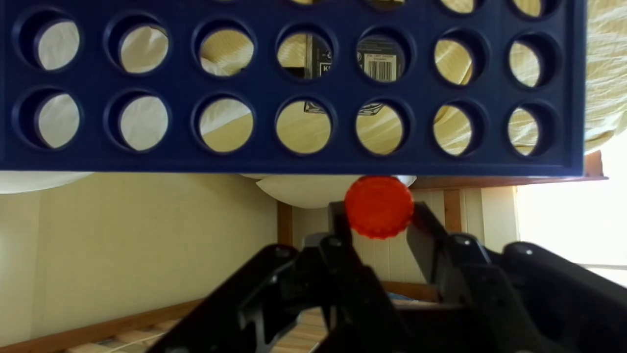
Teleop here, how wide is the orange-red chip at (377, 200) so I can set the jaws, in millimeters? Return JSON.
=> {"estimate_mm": 30}
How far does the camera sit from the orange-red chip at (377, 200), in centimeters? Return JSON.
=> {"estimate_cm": 16.1}
